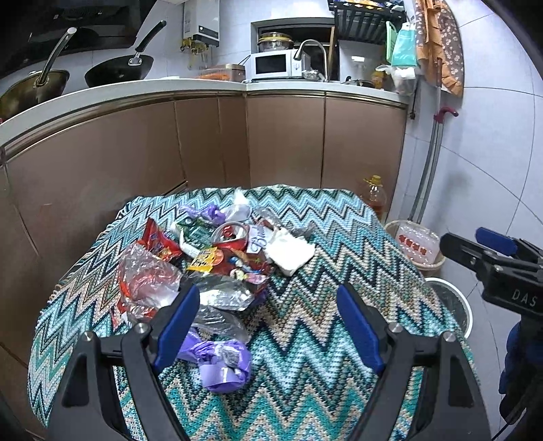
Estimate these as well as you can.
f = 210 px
- Find a white napkin and give the pixel.
- 288,251
- Give a pixel on the zigzag-patterned table cloth, and its distance along the optical axis in inches.
- 305,339, 8 in
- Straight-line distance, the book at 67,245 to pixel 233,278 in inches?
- I can't find the book in this picture.
